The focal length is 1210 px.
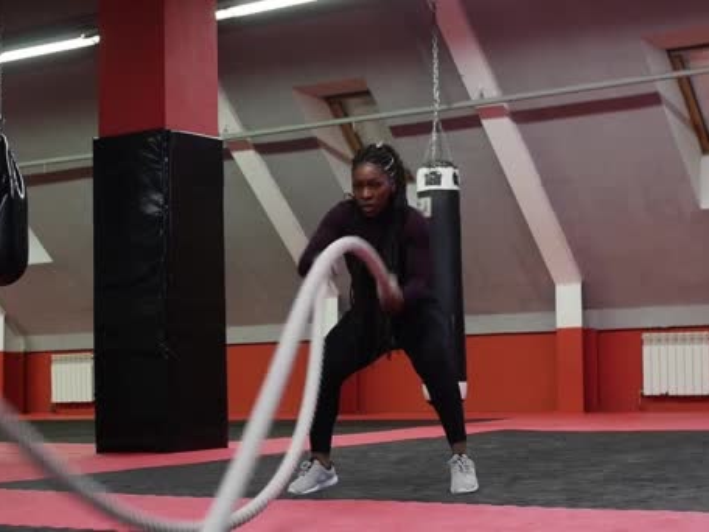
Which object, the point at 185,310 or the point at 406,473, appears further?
the point at 185,310

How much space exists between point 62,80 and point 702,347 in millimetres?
6458

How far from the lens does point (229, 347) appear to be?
13212 millimetres

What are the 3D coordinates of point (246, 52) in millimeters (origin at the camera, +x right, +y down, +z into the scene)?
(-953, -1887, 10730)

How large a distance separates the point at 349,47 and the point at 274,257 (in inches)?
107

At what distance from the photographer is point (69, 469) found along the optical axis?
2.25 metres

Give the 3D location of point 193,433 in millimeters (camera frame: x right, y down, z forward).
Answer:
(-909, 945, 6879)

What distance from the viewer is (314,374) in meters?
3.22

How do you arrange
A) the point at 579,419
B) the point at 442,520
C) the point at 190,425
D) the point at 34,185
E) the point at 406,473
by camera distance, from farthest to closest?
the point at 34,185, the point at 579,419, the point at 190,425, the point at 406,473, the point at 442,520

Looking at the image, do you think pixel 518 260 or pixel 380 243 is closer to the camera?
pixel 380 243

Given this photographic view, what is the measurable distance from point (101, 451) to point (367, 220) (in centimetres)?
343

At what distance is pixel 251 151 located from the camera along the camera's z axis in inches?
446

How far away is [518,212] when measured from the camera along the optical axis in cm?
1073

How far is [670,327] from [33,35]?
20.5 feet

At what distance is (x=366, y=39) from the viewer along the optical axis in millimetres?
10166

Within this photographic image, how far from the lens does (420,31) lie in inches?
389

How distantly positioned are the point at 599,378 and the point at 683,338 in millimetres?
940

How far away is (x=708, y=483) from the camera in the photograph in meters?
4.31

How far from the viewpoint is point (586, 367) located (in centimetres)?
1117

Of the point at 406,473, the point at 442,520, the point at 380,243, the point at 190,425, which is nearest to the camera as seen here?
the point at 442,520

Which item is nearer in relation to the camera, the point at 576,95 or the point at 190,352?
the point at 190,352

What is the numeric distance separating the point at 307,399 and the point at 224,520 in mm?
1138

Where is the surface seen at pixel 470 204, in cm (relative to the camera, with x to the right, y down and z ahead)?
(104, -55, 1087)
